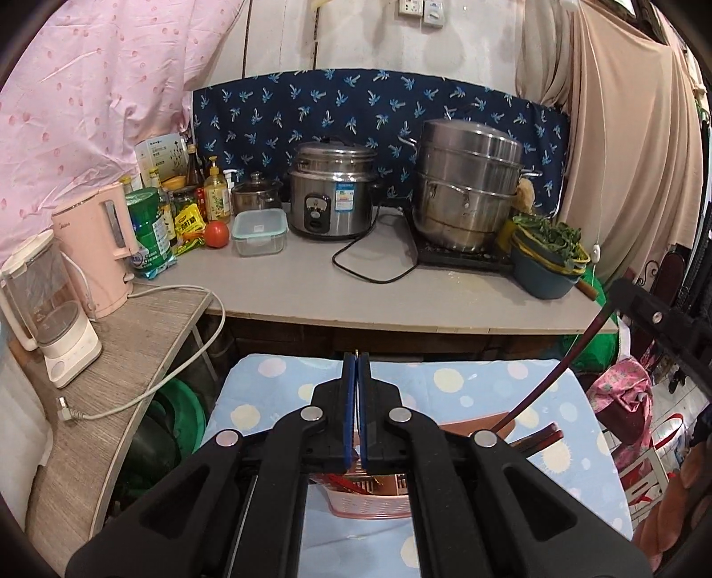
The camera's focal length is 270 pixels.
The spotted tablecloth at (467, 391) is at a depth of 410 mm.
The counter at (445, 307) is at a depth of 550 mm.
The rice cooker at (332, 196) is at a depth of 663 mm.
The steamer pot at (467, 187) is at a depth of 556 mm.
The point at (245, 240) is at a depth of 622 mm.
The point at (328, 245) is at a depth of 737 mm.
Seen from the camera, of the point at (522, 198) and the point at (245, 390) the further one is the point at (522, 198).
